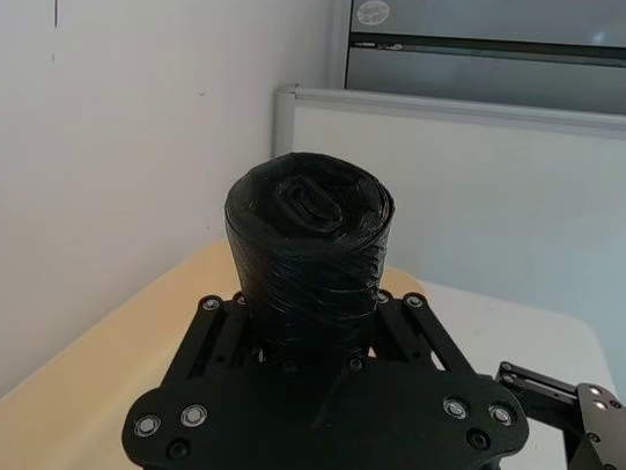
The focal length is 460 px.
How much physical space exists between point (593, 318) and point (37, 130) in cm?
81.9

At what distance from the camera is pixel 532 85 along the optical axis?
952mm

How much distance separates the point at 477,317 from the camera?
675 millimetres

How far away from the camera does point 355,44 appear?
1.001 meters

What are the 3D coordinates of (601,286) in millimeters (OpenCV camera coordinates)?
(459, 82, 732)

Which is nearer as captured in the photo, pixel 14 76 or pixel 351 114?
pixel 14 76

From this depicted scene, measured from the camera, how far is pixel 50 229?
0.399 metres

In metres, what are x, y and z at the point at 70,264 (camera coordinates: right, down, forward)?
(-0.232, 0.028, 0.428)

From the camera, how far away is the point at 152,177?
52.4 centimetres

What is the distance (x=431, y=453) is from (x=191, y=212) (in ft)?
1.812

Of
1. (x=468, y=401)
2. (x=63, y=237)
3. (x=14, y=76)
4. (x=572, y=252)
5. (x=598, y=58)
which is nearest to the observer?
(x=468, y=401)

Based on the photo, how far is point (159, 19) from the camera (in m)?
0.469

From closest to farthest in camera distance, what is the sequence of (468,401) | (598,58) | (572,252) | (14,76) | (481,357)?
(468,401), (14,76), (481,357), (572,252), (598,58)

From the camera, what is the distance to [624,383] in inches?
30.45

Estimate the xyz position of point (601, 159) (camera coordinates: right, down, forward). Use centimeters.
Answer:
(42.5, -11.2, 67.2)

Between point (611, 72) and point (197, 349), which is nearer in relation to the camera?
point (197, 349)

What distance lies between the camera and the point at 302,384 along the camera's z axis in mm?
129

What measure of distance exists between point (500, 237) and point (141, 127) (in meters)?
0.565

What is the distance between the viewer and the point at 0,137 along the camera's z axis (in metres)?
0.333

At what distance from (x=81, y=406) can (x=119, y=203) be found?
0.669ft

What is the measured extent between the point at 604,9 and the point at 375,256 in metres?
1.039

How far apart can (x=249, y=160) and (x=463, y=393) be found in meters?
0.664

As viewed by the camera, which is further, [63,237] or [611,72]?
[611,72]
